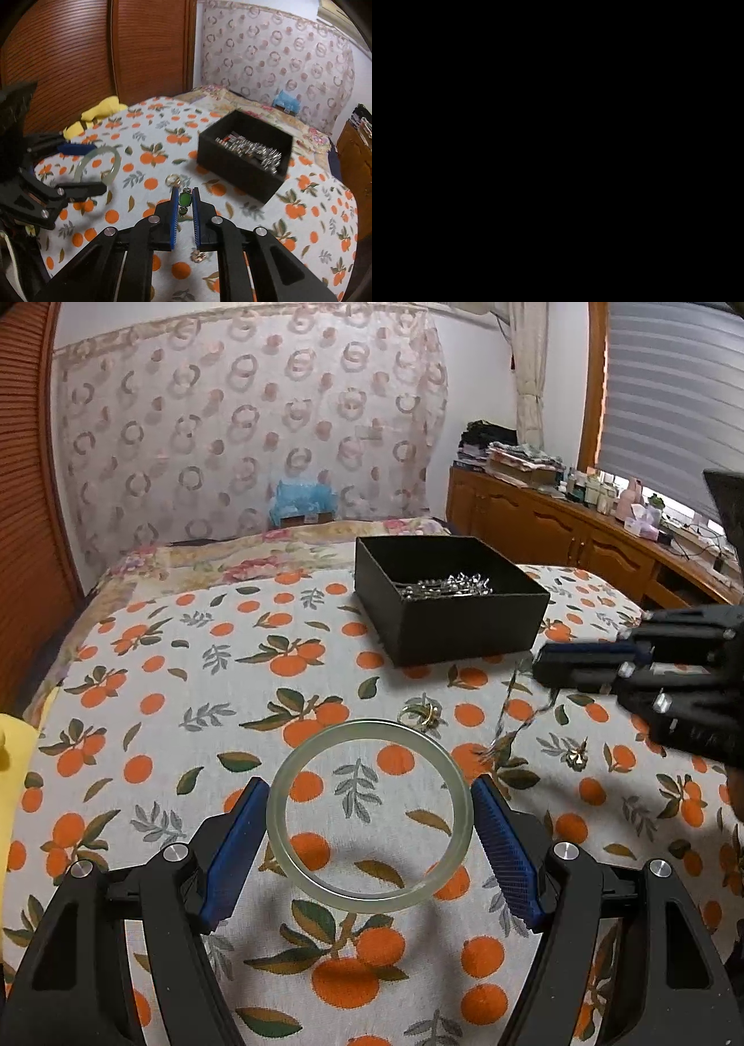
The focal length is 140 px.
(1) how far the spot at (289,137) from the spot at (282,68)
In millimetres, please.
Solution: roughly 1887mm
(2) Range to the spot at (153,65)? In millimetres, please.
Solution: The camera is 884mm from the spot at (153,65).
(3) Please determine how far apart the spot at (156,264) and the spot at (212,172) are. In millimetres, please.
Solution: Looks like 153mm.
